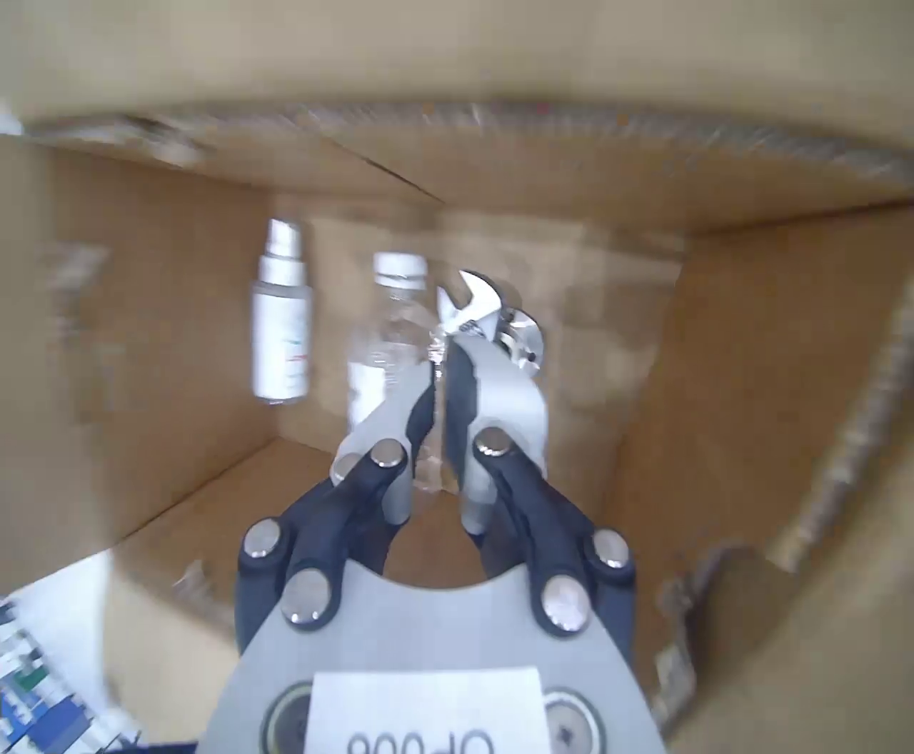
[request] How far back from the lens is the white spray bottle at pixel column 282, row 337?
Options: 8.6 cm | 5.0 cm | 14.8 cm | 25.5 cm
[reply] 25.5 cm
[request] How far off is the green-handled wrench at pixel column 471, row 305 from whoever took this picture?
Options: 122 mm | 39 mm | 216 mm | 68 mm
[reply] 216 mm
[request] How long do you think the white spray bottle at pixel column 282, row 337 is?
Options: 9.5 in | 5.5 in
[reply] 5.5 in
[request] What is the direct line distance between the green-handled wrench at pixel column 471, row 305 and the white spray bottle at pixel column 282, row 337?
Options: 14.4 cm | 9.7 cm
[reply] 14.4 cm
